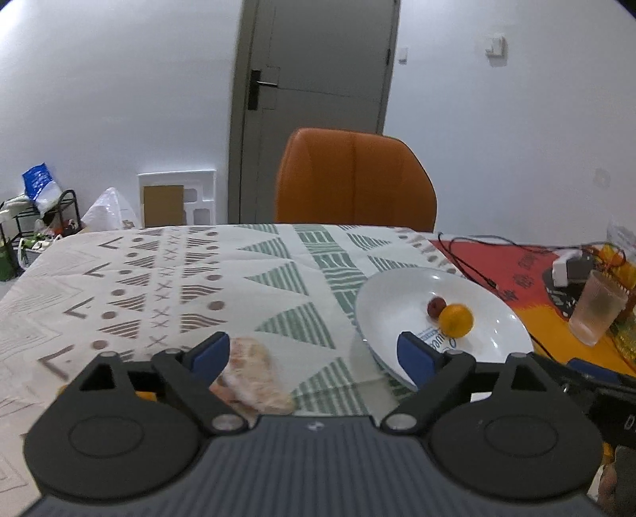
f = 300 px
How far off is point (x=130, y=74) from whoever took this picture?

111.0 cm.

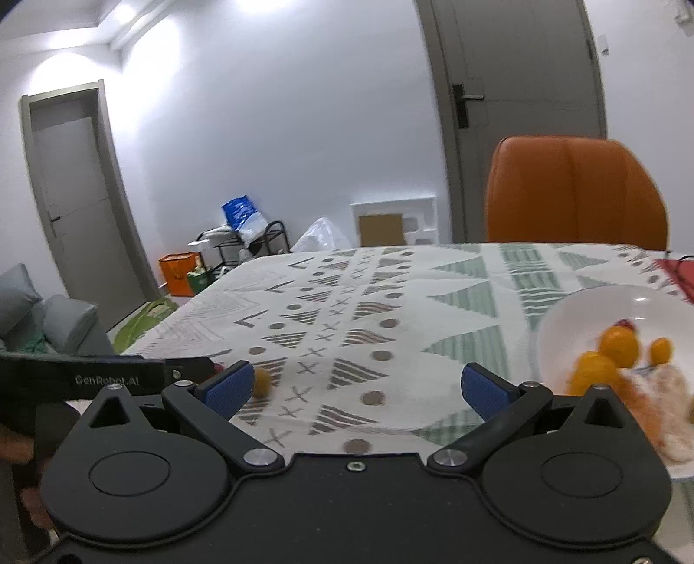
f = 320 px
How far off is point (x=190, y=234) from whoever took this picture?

226.3 cm.

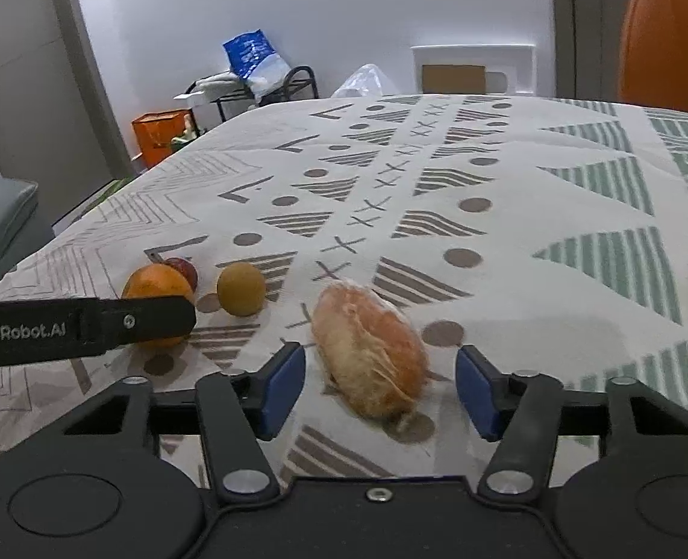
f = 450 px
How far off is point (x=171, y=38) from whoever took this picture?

199.3 cm.

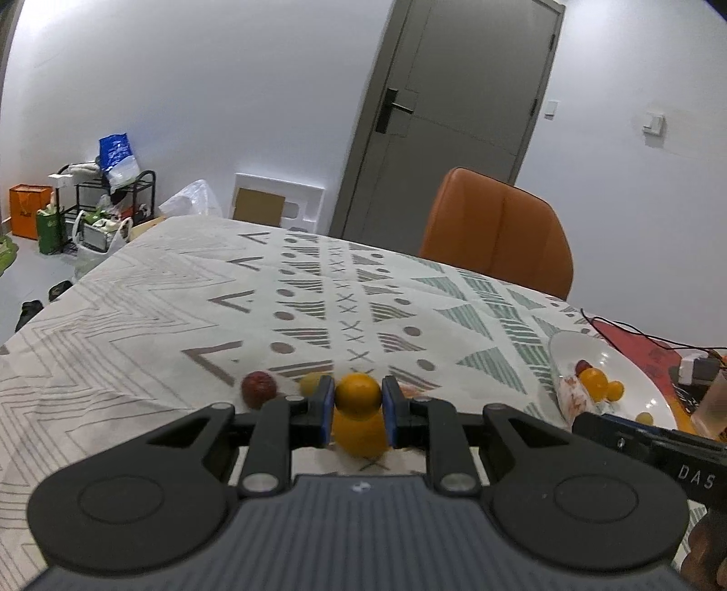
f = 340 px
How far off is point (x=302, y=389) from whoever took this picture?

22.1 cm.

